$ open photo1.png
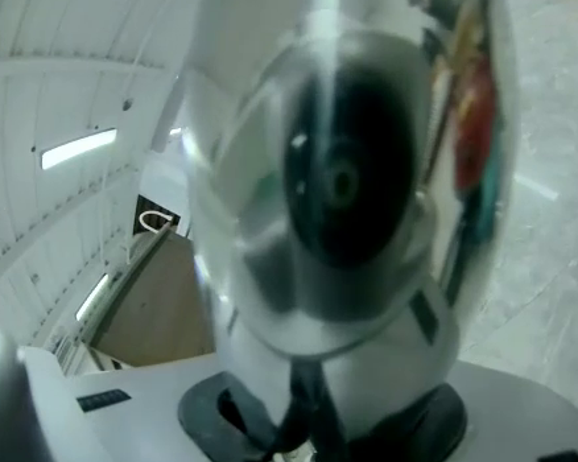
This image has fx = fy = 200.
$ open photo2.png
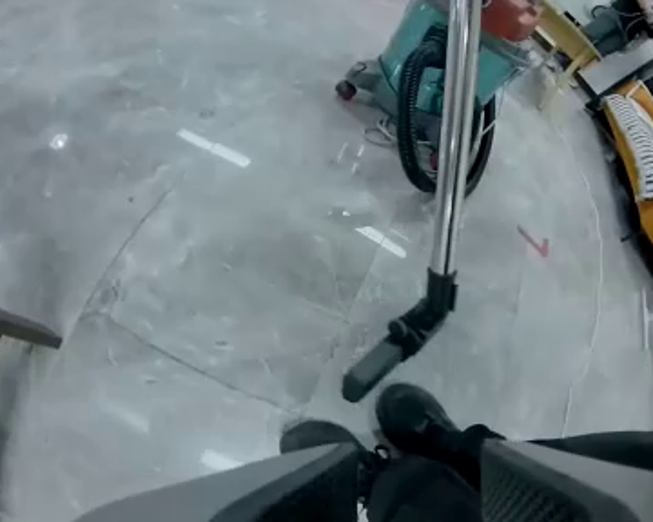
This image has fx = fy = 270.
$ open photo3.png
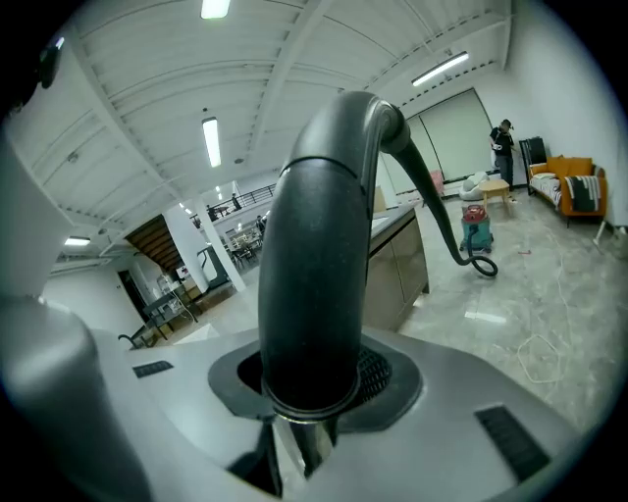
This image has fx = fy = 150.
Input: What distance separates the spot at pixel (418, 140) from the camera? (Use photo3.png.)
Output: ~317.4cm
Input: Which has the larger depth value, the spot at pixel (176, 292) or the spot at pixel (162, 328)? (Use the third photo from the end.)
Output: The spot at pixel (176, 292)
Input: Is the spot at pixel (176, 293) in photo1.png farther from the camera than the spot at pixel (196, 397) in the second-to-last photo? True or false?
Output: True
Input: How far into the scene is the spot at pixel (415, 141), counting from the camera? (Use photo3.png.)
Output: ~325.4cm
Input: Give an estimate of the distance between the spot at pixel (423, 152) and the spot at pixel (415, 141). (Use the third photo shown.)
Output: ~39.4cm
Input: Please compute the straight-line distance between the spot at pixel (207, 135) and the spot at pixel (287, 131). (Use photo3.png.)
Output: ~188.4cm
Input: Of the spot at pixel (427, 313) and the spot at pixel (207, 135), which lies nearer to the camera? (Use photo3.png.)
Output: The spot at pixel (427, 313)
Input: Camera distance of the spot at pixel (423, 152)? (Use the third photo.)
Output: ~326.1cm
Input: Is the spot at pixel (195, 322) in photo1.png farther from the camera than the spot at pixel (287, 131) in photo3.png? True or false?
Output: False
